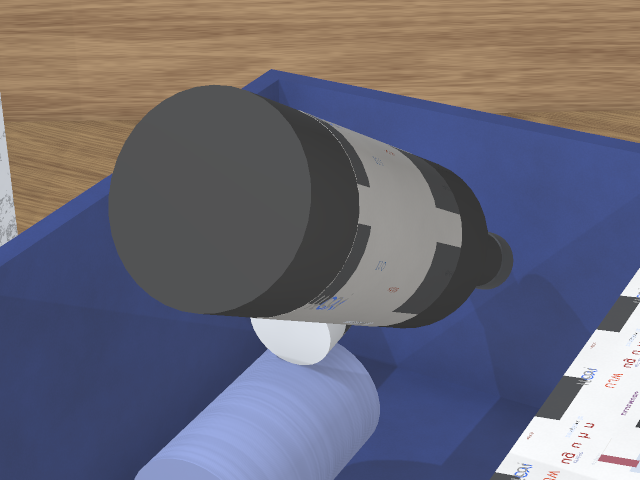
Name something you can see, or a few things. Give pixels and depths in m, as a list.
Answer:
- bottle [293,218]: 0.462 m

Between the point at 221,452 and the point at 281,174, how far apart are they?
18.5 cm

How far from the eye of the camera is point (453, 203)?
0.594 metres

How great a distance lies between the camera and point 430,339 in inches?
32.56

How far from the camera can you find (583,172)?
733 millimetres

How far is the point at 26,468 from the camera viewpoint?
670 mm

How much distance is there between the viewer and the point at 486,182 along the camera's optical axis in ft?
2.505

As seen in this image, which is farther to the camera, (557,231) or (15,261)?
(557,231)

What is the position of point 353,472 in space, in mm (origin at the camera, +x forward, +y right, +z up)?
(761, 18, -123)

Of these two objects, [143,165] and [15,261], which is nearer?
[143,165]

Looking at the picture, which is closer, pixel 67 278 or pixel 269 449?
pixel 269 449

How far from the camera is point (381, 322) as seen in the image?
59.0 centimetres

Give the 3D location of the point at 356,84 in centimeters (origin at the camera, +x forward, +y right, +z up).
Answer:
(345.9, 8.7, 37.3)

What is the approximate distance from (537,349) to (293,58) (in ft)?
8.793

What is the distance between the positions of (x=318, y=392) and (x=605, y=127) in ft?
9.410

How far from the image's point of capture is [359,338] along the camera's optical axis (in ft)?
2.798

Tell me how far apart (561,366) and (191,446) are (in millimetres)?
258

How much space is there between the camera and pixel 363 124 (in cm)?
78.6
